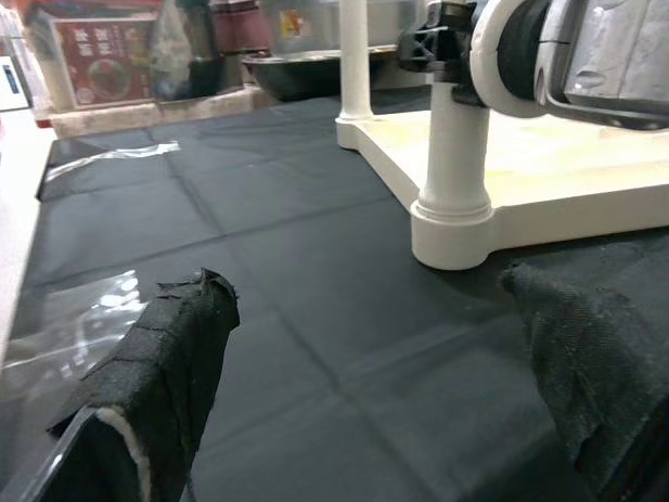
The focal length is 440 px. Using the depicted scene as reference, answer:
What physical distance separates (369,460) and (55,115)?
112.6cm

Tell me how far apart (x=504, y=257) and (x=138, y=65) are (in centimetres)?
108.0

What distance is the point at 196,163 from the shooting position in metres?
0.557

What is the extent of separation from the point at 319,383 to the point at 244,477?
5.6cm

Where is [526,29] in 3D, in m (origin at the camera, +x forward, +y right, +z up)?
(0.177, 0.080, 0.092)

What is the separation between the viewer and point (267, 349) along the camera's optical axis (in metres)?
0.236

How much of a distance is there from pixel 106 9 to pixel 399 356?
1130 mm

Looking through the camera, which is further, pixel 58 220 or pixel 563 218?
pixel 58 220

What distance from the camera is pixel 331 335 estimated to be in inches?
9.60

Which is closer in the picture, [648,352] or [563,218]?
[648,352]

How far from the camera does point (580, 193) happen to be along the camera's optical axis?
0.972 feet

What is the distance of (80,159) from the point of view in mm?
604

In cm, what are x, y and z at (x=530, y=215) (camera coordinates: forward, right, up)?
(29.7, 13.5, 2.5)

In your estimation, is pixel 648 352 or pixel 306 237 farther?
pixel 306 237

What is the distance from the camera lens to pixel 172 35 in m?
1.083

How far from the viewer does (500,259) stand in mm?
301

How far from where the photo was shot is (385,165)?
43.9 centimetres

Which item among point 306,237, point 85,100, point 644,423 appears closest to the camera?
point 644,423

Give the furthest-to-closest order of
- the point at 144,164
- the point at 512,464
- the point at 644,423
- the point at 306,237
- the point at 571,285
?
the point at 144,164 > the point at 306,237 > the point at 512,464 > the point at 571,285 > the point at 644,423

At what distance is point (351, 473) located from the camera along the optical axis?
0.170 meters

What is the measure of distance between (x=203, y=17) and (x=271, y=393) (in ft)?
3.930

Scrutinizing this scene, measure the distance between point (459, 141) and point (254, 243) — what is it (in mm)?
178

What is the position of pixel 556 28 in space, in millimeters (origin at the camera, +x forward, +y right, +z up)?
(155, 81, 81)
